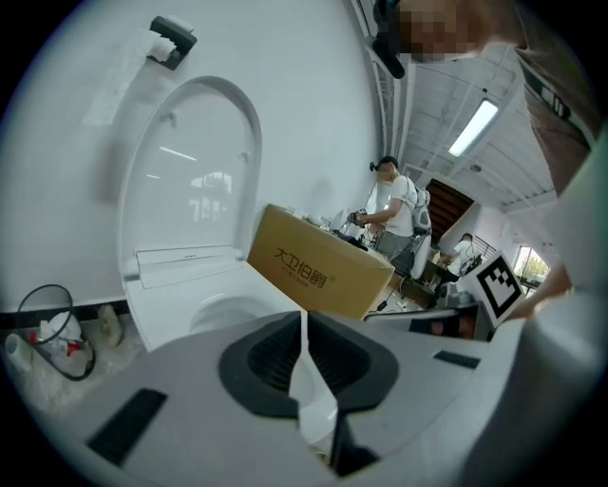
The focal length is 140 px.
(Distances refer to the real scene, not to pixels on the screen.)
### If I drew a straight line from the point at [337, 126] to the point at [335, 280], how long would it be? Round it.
131 centimetres

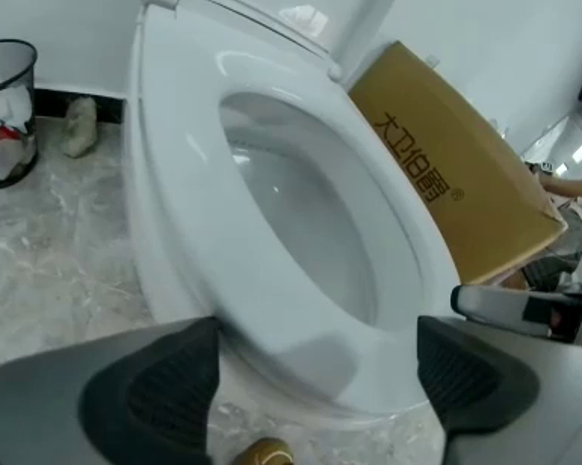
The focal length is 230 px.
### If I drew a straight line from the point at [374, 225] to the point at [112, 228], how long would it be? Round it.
57 centimetres

